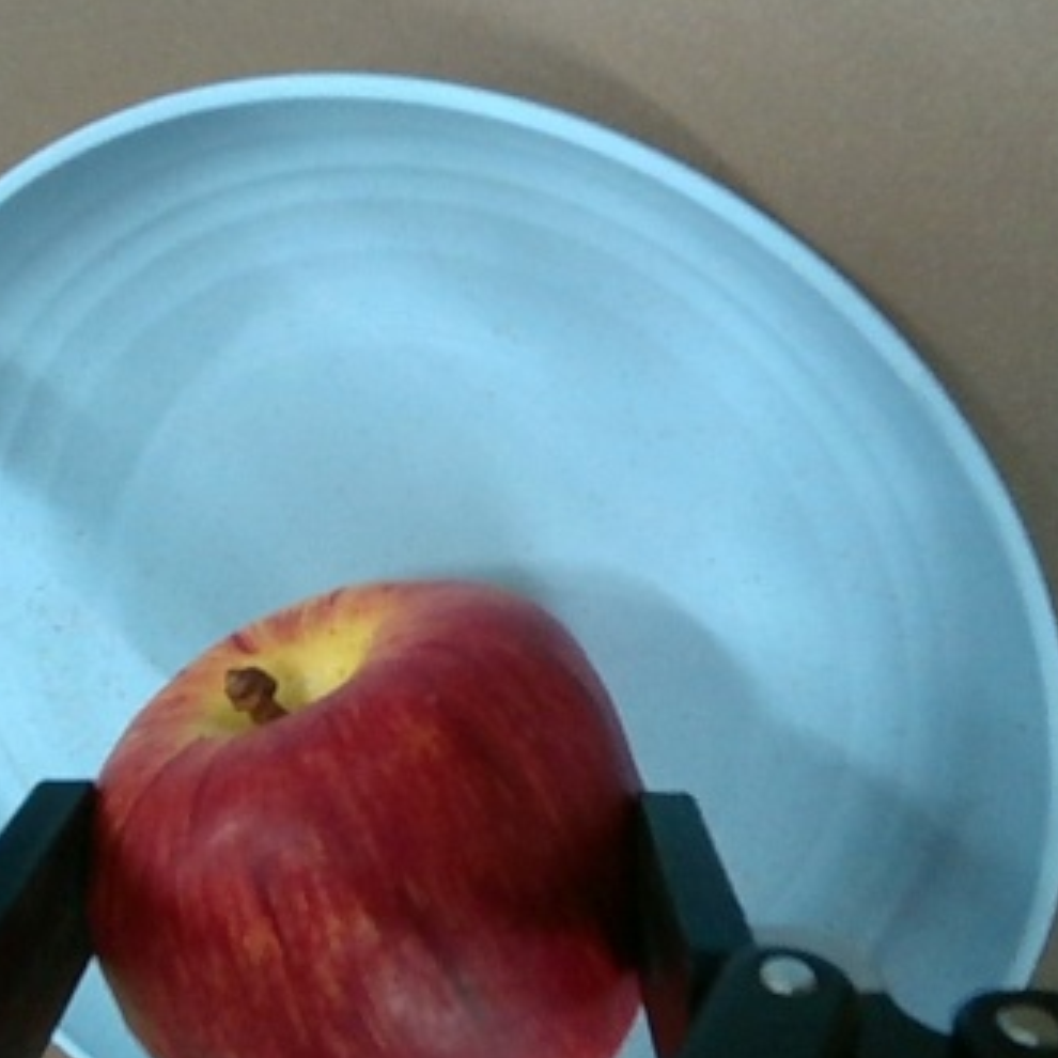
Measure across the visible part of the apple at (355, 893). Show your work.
True span ≈ 6.2 cm
Opposite edges: (98, 950), (640, 832)
Apparent span = √((640 - 98)² + (950 - 832)²) = 555 px
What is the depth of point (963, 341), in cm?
17.2
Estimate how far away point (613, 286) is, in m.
0.176
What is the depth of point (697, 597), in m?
0.188
